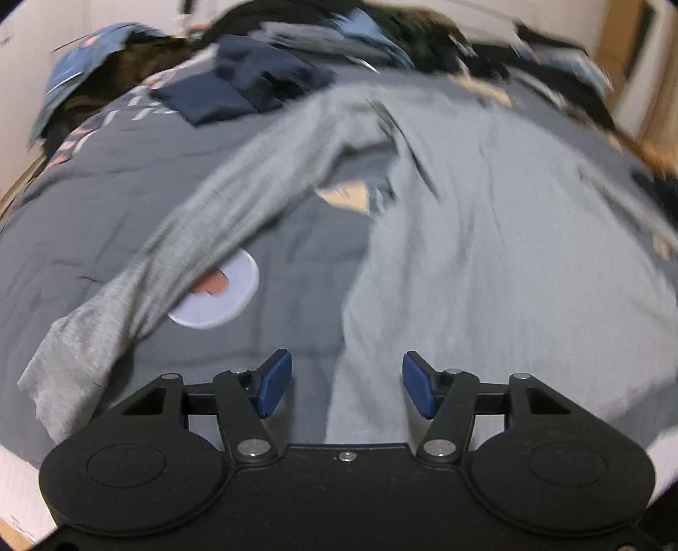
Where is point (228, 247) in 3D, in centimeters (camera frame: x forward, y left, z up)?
(21.9, 8.7, 2.3)

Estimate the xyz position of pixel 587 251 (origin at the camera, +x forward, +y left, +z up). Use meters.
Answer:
(0.272, -0.261, 0.030)

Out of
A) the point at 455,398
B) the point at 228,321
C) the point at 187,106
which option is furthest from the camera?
the point at 187,106

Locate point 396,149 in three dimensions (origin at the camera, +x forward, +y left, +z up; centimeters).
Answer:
(34.7, -5.7, 15.2)

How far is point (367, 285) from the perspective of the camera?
0.718 ft

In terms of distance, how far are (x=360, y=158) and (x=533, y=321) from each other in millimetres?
238

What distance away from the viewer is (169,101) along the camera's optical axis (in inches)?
16.06

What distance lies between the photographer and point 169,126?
0.36 m

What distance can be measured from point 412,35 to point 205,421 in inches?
36.86

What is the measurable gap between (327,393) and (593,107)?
124.4cm

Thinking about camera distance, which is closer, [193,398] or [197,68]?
[193,398]

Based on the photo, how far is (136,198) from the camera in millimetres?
256

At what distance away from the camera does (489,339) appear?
202 millimetres

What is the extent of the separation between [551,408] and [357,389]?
11.9 cm

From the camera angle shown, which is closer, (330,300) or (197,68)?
(330,300)

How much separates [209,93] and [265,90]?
0.408ft

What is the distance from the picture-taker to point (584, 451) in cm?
4.5

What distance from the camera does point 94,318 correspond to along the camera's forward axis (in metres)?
0.16

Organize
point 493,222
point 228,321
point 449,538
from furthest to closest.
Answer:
point 493,222 → point 228,321 → point 449,538

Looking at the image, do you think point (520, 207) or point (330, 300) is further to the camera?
point (520, 207)

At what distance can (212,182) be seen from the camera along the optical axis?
0.843 ft

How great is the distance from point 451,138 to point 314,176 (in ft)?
0.74

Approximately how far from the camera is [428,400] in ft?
0.34
